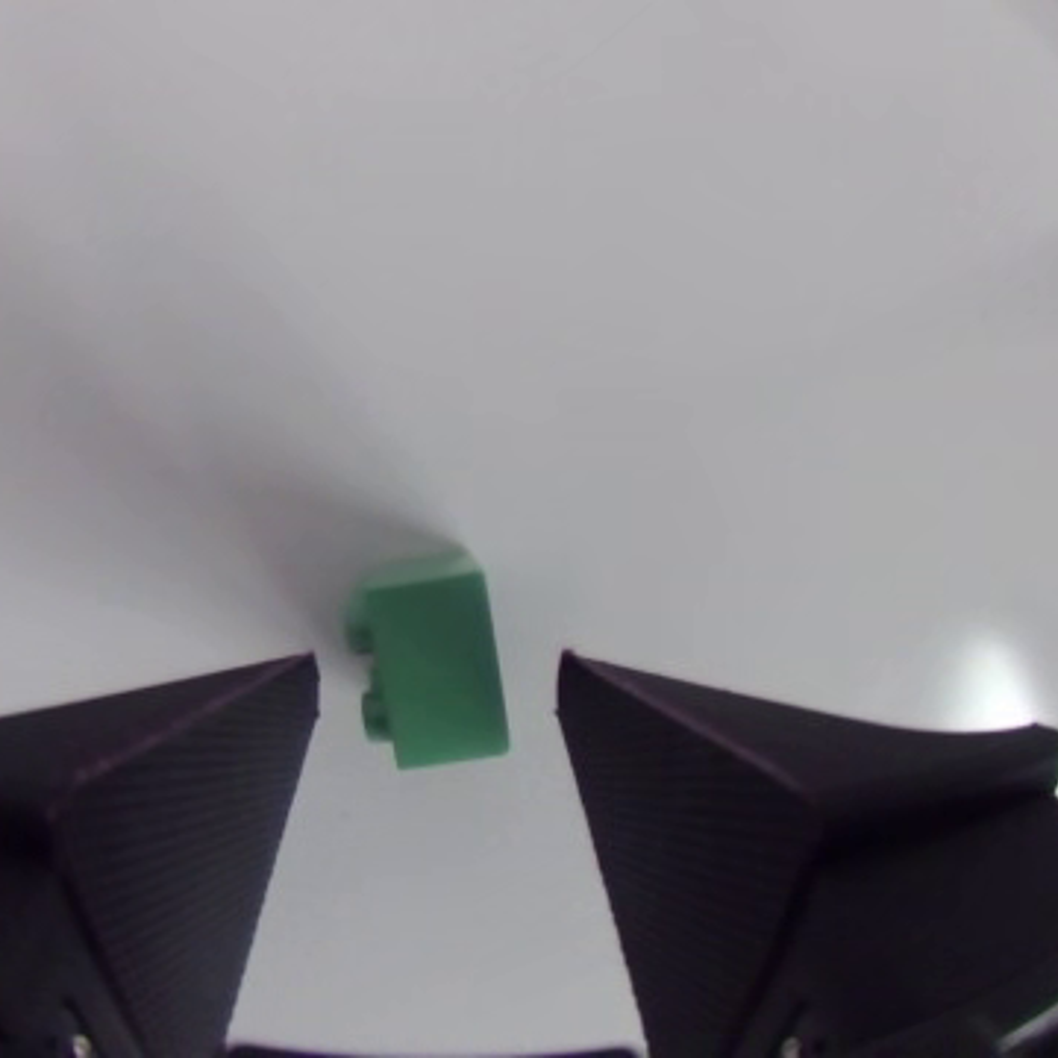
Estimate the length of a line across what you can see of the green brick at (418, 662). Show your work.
True size ≈ 2.1 cm
Edges: (367, 670), (495, 651)
Size in pixels = √((495 - 367)² + (670 - 651)²) = 129 px
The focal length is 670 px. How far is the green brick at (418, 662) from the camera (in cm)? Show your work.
Depth = focal length × true size / size in pixels = 670 × 2.1 / 129 = 10.9 cm
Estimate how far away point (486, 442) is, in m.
0.135
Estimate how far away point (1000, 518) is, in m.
0.139
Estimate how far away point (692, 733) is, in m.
0.062
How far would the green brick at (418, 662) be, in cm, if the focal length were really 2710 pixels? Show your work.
Depth = focal length × true size / size in pixels = 2710 × 2.1 / 129 = 44.1 cm
